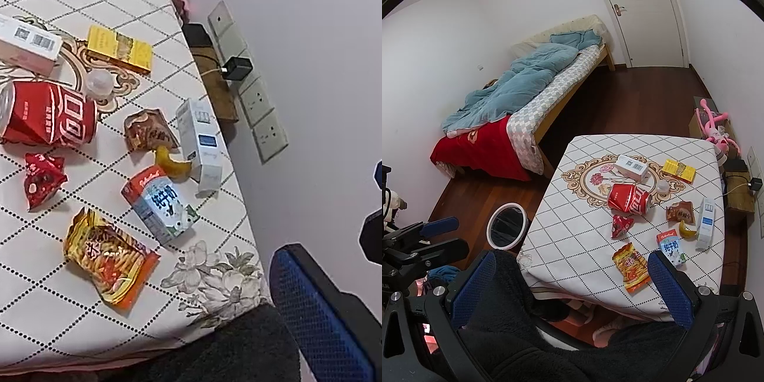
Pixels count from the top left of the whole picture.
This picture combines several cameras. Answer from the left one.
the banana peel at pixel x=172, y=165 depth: 54.0 centimeters
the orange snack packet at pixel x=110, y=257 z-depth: 46.2 centimeters
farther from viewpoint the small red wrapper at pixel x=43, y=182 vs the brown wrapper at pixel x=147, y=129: the brown wrapper
